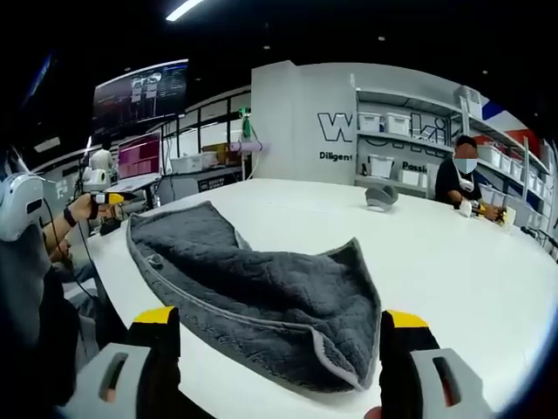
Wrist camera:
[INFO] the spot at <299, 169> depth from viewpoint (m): 2.851
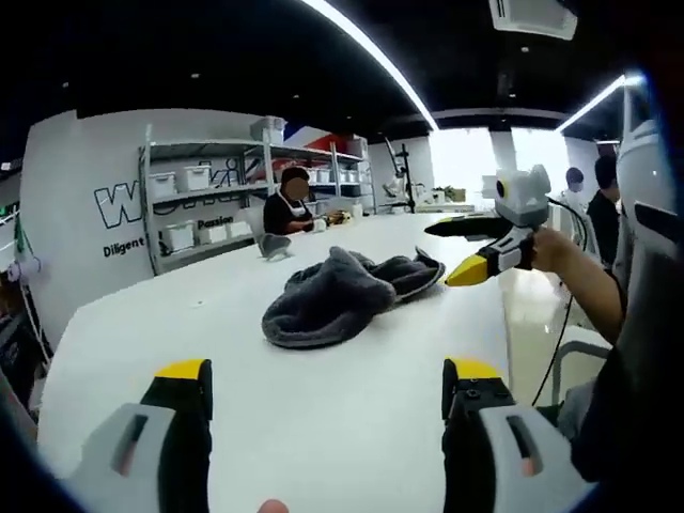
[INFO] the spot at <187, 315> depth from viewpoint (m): 0.401
